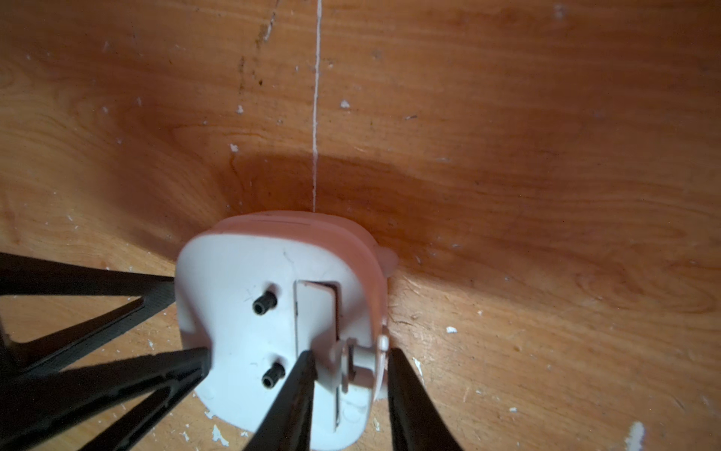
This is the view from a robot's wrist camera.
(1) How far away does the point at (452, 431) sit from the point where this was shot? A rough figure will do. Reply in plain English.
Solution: Roughly 0.14 m from the viewpoint.
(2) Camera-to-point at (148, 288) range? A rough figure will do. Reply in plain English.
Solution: Depth: 0.13 m.
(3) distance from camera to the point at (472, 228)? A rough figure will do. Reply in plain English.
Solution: Looks like 0.11 m.
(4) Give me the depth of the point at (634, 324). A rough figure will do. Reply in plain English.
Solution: Around 0.11 m.
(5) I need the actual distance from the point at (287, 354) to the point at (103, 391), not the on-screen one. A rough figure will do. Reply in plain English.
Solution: Around 0.06 m.
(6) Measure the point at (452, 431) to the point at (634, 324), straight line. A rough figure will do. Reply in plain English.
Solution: Approximately 0.10 m.
